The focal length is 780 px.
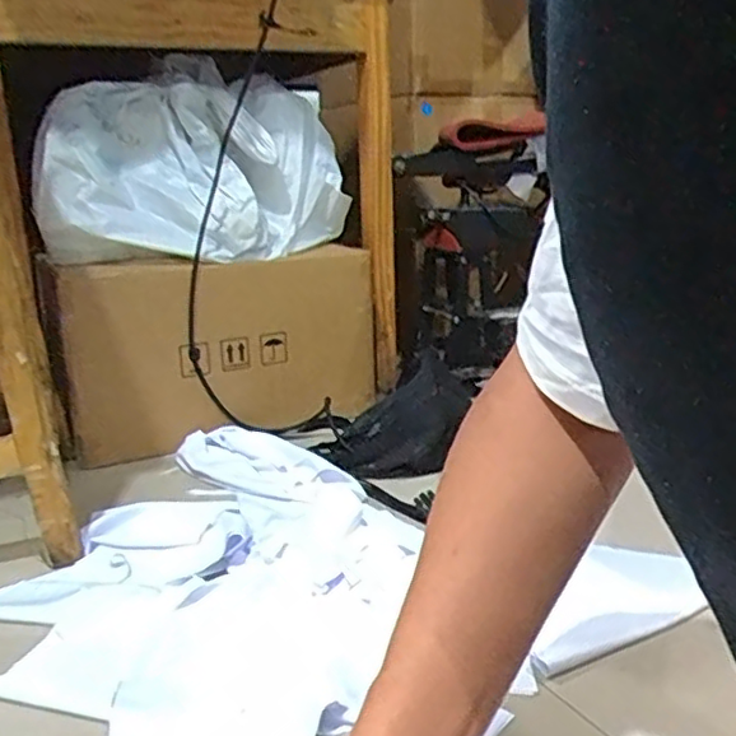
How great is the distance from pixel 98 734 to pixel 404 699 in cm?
28.3

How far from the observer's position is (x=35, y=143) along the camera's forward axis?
101.3cm

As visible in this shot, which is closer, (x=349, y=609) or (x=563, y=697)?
(x=563, y=697)

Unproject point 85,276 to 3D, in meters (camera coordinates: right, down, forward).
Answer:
(-0.336, -0.108, 0.922)

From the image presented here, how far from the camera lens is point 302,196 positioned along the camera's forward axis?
1.104 meters

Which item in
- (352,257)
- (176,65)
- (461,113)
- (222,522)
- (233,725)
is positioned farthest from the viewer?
(461,113)

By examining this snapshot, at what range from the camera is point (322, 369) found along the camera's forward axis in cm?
109.3

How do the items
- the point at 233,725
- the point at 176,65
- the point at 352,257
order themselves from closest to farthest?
the point at 233,725, the point at 176,65, the point at 352,257

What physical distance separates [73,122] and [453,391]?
569 millimetres

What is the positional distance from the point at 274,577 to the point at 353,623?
88 mm

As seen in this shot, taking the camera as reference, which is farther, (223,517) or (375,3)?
(375,3)

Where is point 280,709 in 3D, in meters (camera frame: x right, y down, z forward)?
(-0.062, 0.241, 0.547)

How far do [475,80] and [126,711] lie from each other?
1.229 meters

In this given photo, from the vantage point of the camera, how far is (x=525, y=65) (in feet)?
4.922

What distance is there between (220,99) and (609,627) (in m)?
0.856

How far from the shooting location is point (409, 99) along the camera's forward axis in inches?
53.18

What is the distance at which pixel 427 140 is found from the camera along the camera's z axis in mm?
1409

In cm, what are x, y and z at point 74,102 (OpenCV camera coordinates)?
(-36.2, -32.8, 95.7)

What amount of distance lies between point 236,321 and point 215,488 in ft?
0.776

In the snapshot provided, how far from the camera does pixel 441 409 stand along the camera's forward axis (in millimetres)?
943

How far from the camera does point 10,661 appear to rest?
0.572 meters

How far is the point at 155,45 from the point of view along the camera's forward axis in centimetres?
95.0

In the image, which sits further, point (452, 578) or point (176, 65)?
point (176, 65)
